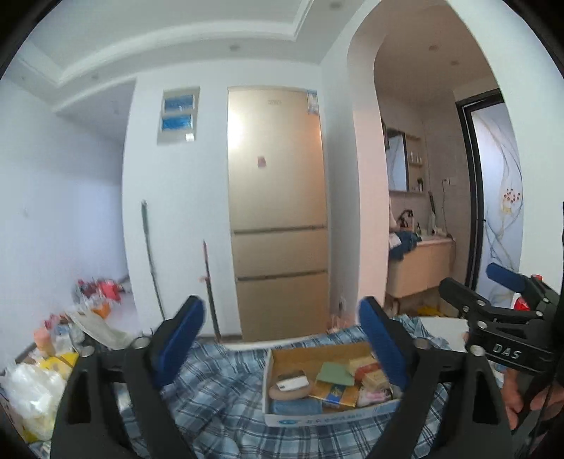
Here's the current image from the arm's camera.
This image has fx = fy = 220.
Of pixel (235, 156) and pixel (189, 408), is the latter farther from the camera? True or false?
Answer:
False
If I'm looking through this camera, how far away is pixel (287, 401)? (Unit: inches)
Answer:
I'd estimate 10.9 inches.
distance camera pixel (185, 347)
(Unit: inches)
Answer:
Maybe 3.2 inches.
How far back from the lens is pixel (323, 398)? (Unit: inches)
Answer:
Around 11.2 inches.
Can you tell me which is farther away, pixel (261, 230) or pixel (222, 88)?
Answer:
Pixel (222, 88), it's more distant.
